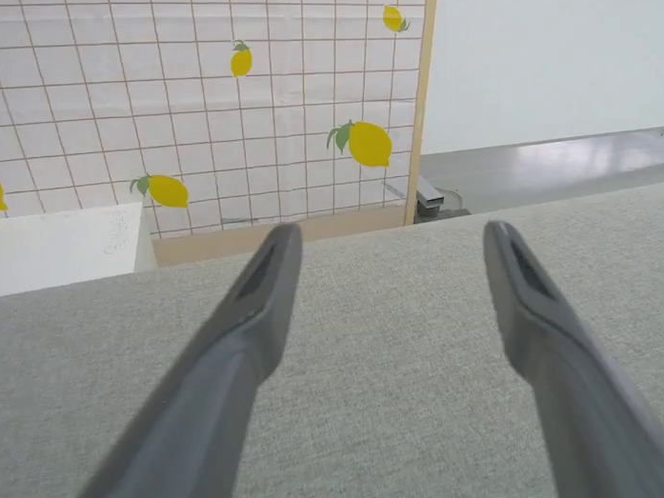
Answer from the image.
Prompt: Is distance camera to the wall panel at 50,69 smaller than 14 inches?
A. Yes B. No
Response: B

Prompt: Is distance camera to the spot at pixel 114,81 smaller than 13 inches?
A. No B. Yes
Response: A

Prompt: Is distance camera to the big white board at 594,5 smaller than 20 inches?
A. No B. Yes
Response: A

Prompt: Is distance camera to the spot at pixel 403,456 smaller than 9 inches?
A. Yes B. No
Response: A

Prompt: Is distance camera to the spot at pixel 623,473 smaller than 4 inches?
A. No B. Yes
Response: B

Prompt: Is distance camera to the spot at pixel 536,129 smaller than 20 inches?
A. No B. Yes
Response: A

